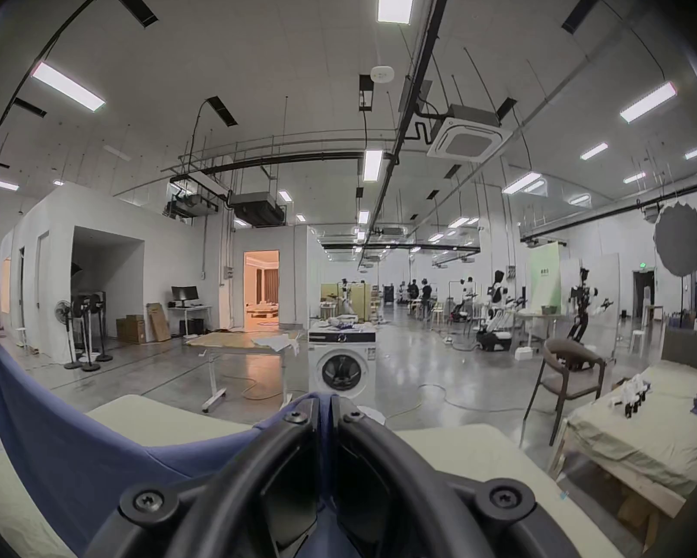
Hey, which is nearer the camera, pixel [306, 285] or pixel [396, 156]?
pixel [396, 156]

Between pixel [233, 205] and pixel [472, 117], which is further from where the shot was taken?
pixel [233, 205]

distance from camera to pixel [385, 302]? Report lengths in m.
8.5 metres

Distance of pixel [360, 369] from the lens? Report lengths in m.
2.1 metres

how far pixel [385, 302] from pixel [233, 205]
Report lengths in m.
5.7 metres

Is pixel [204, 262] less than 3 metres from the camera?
no

